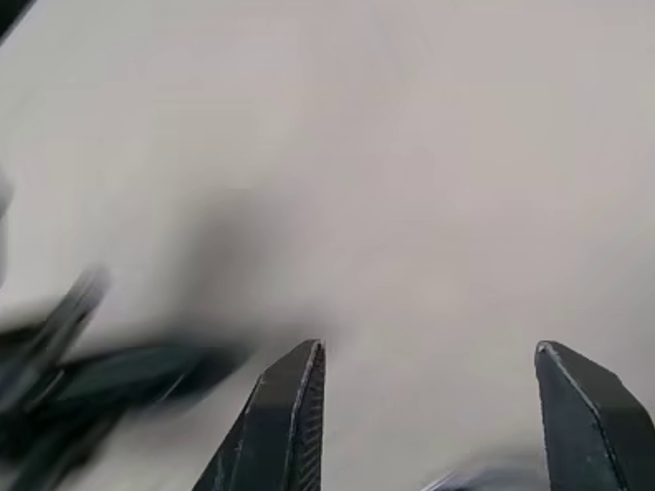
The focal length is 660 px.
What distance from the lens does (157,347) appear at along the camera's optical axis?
239mm

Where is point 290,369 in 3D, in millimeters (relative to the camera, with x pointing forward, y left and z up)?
(90, 5, -17)

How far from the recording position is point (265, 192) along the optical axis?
30.4cm

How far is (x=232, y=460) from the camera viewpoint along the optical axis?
7.3 cm

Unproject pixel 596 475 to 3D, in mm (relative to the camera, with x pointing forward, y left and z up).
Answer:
(74, -31, -27)

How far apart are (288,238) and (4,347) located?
117mm

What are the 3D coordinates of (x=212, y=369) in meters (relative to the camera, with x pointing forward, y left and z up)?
(0.245, 0.043, -0.046)

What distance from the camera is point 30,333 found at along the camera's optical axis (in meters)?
0.246

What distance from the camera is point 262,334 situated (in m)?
0.268

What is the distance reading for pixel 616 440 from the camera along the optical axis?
0.238ft

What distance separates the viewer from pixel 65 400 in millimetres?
236

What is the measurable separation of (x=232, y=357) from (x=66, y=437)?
67 mm

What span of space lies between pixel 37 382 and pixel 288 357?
0.176m

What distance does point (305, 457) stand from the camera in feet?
0.250

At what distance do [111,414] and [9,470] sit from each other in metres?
0.044

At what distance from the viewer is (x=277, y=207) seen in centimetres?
29.6
